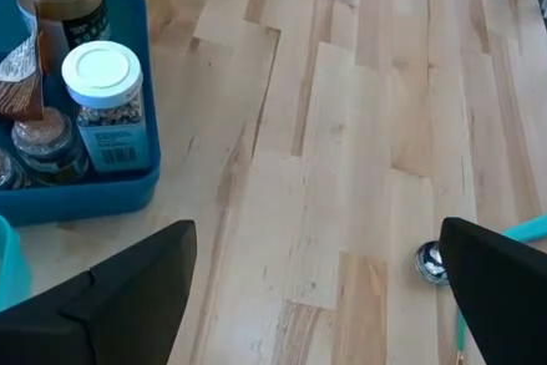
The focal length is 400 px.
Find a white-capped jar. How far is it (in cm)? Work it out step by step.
Location: (102, 75)
Edge pixels: (79, 108), (142, 103)
Apparent size = √((142 - 79)² + (108 - 103)²) = 63 px
Real size ≈ 3.8 cm
Depth = focal length · real size / apparent size = 400 · 3.8 / 63 = 24.1 cm
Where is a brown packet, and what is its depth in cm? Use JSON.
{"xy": [11, 91], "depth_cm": 26.9}
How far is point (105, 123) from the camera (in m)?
0.260
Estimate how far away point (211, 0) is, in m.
0.447
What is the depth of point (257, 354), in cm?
28.8
